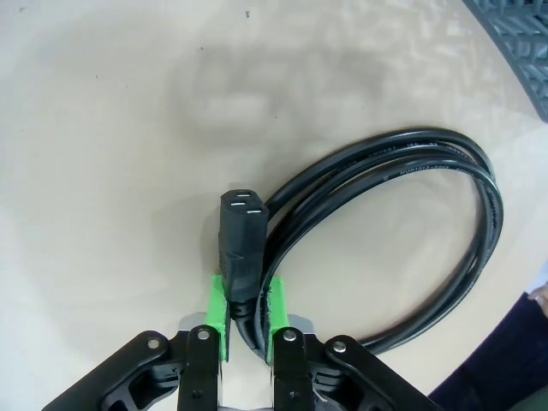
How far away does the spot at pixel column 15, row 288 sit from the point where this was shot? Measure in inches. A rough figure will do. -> Close to 5 in.
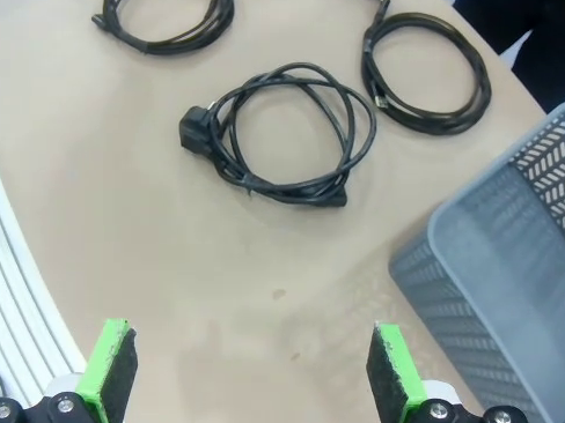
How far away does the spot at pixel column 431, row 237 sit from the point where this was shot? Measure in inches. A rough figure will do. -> Close to 11 in.
